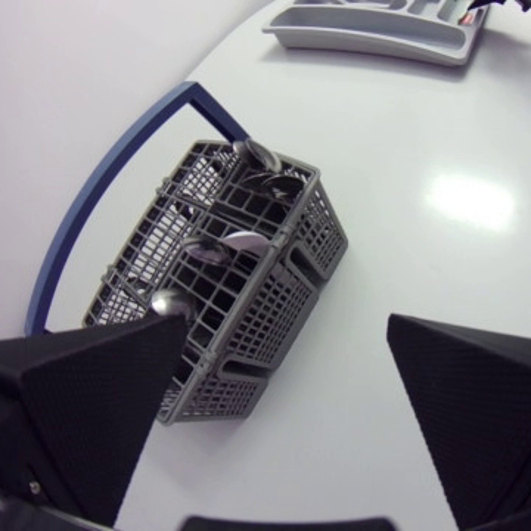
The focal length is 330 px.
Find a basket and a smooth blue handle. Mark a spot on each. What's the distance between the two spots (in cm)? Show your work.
Basket: pixel (252, 295), depth ~ 22.6 cm
Smooth blue handle: pixel (188, 95), depth ~ 20.0 cm
Offset in the image plane ~ 14.1 cm
Depth offset = 22.6 - 20.0 = 2.6 cm
Total distance = sqrt(offset in the image plane**2 + depth offset**2) = sqrt(14.1**2 + 2.6**2) = 14.3 cm
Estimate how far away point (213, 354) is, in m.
0.205
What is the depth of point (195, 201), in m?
0.275
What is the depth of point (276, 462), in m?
0.264
